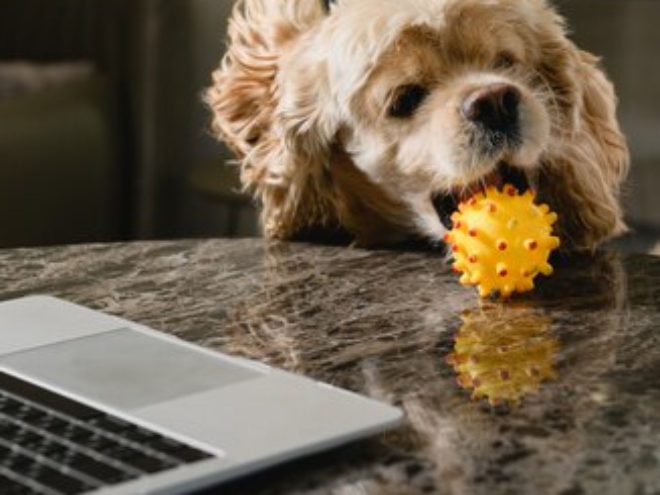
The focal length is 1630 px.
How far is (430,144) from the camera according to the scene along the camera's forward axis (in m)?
1.33

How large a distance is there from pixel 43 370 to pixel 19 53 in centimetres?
307

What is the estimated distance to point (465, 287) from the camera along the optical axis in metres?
1.25

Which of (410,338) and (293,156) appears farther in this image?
(293,156)

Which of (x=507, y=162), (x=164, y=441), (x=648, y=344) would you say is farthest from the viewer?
(x=507, y=162)

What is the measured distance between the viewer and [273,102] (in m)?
1.44

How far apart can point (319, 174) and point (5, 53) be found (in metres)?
2.73

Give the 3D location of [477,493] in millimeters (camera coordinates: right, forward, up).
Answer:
(75, 838, -126)

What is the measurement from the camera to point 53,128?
11.5 ft

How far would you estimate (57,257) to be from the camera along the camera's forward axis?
1420 millimetres

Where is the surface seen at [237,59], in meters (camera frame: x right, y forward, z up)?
(-0.08, 1.47, 0.17)

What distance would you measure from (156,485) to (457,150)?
556mm

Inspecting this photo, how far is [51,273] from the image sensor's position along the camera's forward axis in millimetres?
1362

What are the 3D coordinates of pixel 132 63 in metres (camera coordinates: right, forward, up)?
(-0.45, 3.77, 0.42)

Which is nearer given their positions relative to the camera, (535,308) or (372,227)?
(535,308)

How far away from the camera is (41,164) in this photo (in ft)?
11.4

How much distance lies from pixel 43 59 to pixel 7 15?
0.52ft

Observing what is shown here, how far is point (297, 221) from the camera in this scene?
1.45 meters

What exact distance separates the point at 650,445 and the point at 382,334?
28 cm

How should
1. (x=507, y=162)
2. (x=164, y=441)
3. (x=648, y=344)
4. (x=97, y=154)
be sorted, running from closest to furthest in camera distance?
1. (x=164, y=441)
2. (x=648, y=344)
3. (x=507, y=162)
4. (x=97, y=154)

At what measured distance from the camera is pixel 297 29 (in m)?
1.45

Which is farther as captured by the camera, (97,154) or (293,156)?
(97,154)

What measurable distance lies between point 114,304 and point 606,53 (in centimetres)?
222
